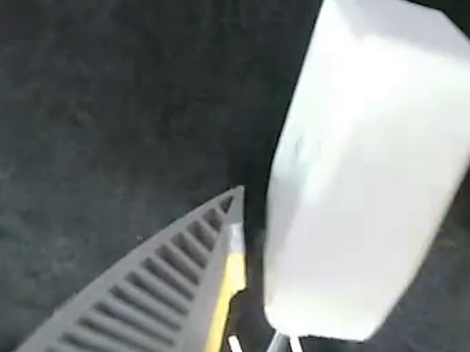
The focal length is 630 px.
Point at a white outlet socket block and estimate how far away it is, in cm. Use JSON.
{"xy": [397, 97], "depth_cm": 8.1}
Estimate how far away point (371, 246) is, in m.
0.09
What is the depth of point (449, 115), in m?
0.08
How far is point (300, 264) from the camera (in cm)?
9.5
